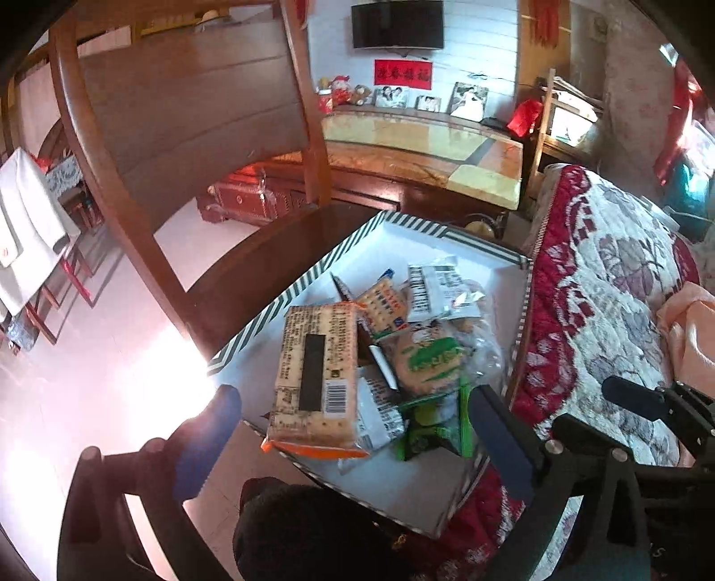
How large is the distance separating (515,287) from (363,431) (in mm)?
259

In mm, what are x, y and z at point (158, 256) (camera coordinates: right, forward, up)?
(-217, 245, 57)

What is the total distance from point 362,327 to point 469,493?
165 mm

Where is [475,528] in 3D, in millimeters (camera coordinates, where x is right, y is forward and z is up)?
(98, 152, -177)

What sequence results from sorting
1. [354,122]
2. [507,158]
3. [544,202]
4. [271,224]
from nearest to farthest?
[271,224] → [544,202] → [507,158] → [354,122]

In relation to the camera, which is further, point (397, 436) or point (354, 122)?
point (354, 122)

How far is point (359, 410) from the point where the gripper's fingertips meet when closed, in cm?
6.4

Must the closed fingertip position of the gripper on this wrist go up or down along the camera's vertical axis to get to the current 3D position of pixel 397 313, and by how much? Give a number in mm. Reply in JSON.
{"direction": "up", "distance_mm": 30}

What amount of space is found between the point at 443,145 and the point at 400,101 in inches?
53.09

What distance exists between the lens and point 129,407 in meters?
0.635

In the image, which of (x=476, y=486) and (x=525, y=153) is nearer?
(x=476, y=486)

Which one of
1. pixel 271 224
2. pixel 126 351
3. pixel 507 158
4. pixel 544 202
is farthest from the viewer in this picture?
pixel 126 351

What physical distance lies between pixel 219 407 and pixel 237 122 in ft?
1.214

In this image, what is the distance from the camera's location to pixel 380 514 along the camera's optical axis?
0.134 metres

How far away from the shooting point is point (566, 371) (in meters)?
0.232

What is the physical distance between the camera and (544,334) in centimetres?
28.3

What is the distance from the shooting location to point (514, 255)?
303 mm

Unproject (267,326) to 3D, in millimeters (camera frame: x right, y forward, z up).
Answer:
(-86, 263, -17)

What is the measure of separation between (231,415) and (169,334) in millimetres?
991

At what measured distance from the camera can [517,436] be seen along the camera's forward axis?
7.0 cm

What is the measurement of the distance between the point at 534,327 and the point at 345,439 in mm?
281

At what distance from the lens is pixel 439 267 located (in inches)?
10.00

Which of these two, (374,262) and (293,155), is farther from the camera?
(293,155)

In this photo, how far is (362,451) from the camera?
0.499 ft

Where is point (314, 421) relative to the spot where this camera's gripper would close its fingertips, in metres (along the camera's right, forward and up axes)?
(-0.024, 0.027, -0.035)

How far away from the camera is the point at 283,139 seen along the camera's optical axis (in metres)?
0.353

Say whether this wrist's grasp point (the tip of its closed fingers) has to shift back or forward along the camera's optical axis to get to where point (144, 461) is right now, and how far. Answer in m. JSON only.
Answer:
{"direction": "back", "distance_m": 0.079}
